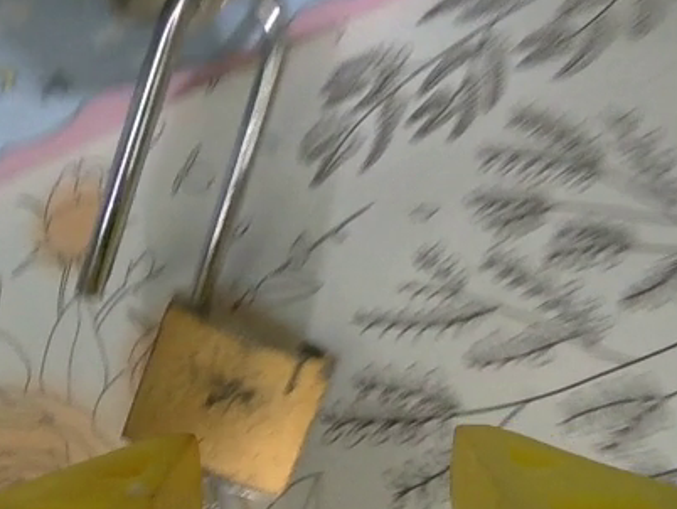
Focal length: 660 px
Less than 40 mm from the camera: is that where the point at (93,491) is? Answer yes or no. no
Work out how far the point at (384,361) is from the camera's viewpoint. about 124 mm
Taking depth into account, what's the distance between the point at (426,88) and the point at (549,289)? about 46 mm
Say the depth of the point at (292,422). about 111 mm
